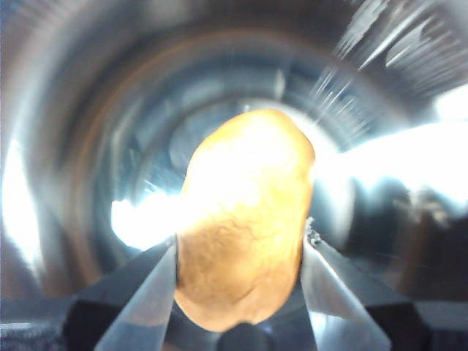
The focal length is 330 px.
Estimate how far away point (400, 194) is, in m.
0.195
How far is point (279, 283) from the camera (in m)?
0.118
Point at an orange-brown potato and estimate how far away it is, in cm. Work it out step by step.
Position in the image: (244, 219)
Edge pixels: (233, 326), (254, 110)
Apparent size = sqrt((254 - 233)**2 + (326 - 110)**2) = 217 px
Actual size ~ 8.1 cm
Depth = focal length * actual size / apparent size = 330 * 8.1 / 217 = 12.3 cm
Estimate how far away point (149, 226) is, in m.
0.214
